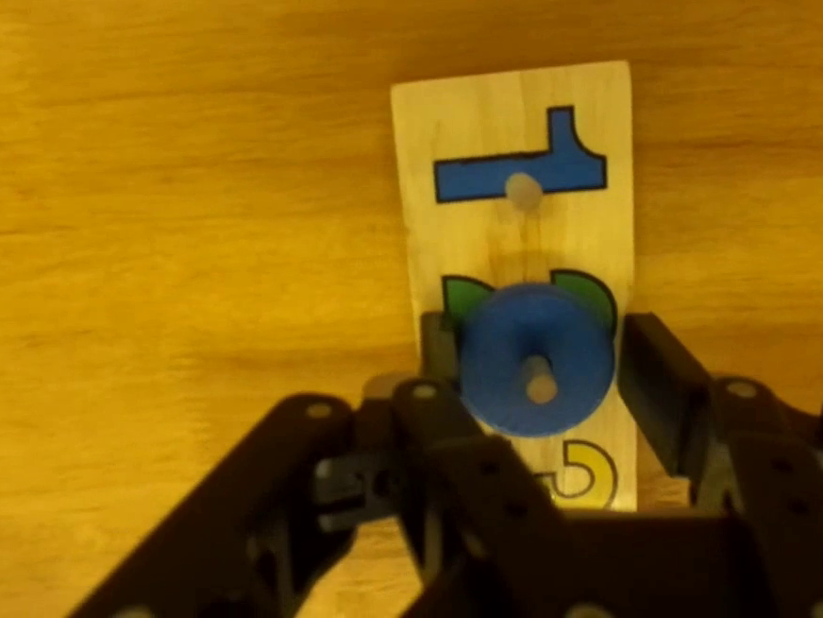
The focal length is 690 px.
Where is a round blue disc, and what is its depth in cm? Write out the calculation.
Position in the image: (529, 323)
Edge pixels: (537, 283), (537, 436)
Size in pixels = 436 - 283 = 153 px
True size ≈ 3.6 cm
Depth = focal length * true size / size in pixels = 690 * 3.6 / 153 = 16.2 cm
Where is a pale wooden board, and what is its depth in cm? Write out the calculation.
Position in the image: (461, 115)
Edge pixels: (401, 193), (631, 186)
Size in pixels = sqrt((631 - 401)^2 + (193 - 186)^2) = 230 px
True size ≈ 5.5 cm
Depth = focal length * true size / size in pixels = 690 * 5.5 / 230 = 16.5 cm
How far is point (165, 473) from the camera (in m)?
0.194
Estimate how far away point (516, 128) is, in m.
0.161
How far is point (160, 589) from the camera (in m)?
0.079
